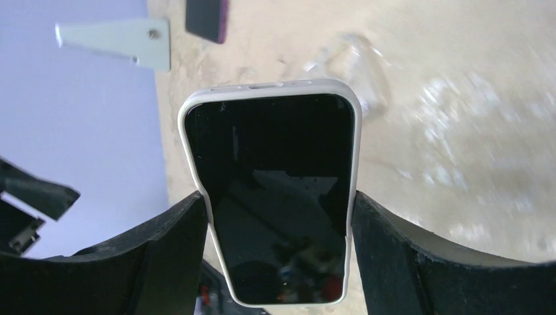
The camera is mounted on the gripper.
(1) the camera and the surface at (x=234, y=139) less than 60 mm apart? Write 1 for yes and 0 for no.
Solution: 0
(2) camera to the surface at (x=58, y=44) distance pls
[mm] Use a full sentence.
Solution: The surface at (x=58, y=44) sits 682 mm from the camera.
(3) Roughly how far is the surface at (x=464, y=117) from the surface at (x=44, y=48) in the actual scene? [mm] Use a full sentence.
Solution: In the real scene, the surface at (x=464, y=117) and the surface at (x=44, y=48) are separated by 875 mm, point to point.
